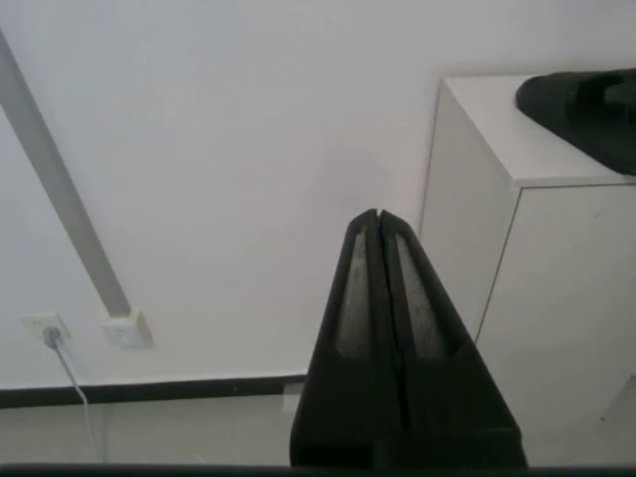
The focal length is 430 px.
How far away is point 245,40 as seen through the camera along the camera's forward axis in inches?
19.59

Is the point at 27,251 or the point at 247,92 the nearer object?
the point at 247,92

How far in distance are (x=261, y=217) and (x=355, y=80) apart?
0.238 m

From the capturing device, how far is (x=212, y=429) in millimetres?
869

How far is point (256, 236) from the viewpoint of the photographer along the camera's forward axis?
663mm

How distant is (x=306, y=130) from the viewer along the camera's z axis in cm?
56.3

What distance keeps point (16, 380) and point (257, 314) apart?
518 mm

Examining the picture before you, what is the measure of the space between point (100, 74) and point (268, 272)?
35.7 centimetres

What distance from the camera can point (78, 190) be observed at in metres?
0.610

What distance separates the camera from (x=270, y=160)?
23.16 inches

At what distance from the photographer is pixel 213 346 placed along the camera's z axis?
822mm

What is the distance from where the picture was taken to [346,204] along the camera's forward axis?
0.633m

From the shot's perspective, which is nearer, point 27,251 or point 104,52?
point 104,52

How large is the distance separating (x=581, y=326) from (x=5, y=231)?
769 millimetres

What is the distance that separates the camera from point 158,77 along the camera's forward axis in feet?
1.703

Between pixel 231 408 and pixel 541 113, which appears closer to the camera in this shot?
pixel 541 113

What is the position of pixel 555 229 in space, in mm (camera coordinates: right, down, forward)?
(197, -7, 344)

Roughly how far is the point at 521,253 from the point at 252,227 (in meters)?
0.401

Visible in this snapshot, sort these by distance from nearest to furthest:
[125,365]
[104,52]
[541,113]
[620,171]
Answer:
[620,171]
[541,113]
[104,52]
[125,365]

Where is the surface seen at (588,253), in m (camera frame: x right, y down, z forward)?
(0.240, 0.013, 0.365)

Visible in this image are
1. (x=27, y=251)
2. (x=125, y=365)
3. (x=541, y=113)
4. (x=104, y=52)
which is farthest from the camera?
(x=125, y=365)

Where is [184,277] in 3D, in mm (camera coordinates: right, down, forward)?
(-215, 63, 710)

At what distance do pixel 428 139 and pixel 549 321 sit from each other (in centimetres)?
27.7
